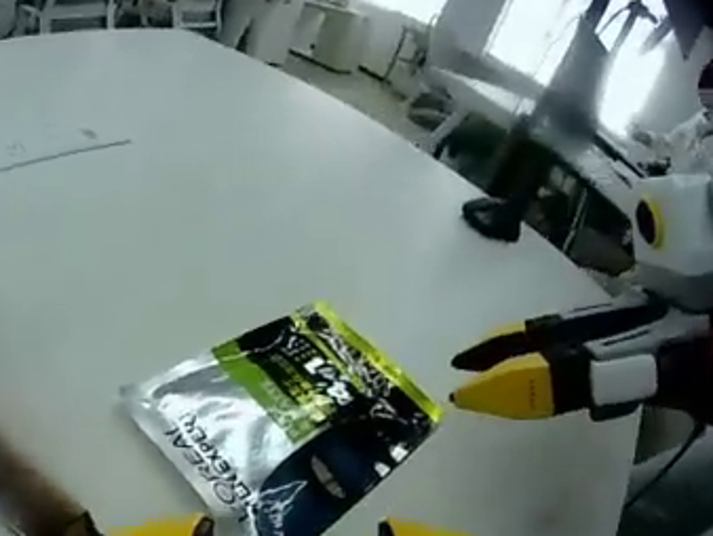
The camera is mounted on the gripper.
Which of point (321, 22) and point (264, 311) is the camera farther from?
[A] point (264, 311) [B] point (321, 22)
[B]
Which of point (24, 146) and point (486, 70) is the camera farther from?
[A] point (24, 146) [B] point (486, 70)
[B]
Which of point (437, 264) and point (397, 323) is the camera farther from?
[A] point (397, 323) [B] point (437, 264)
[B]
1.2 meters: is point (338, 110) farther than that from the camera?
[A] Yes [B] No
[B]
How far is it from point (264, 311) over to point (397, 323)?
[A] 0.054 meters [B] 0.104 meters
[B]
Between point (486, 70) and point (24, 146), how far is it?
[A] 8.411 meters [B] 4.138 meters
[B]
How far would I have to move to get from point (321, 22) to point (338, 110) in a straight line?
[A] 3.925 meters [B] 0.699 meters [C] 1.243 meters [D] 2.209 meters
[A]
